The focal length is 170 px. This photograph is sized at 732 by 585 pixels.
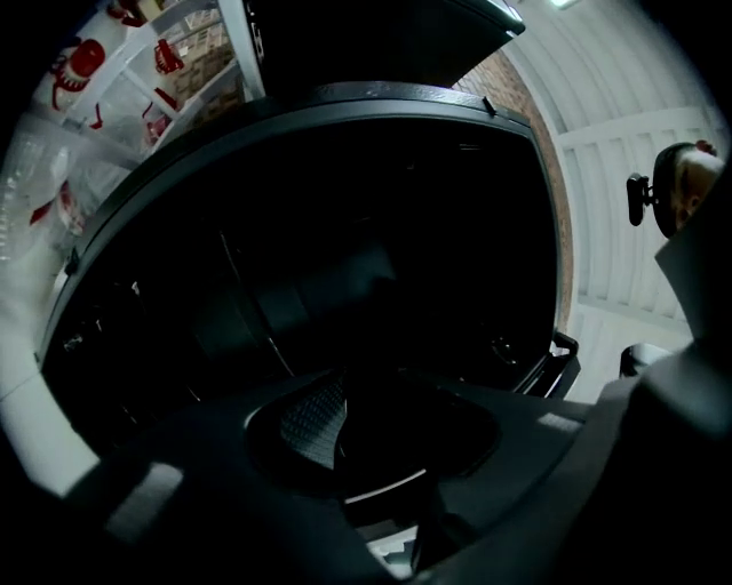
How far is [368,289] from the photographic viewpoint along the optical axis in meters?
0.436

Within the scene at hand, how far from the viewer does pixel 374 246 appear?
42.3cm

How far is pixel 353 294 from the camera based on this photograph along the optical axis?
1.399 feet

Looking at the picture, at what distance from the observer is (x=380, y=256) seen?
43.2 centimetres

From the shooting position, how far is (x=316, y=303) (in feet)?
1.318

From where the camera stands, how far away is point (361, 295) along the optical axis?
43.3 centimetres

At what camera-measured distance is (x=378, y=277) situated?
43.9 cm
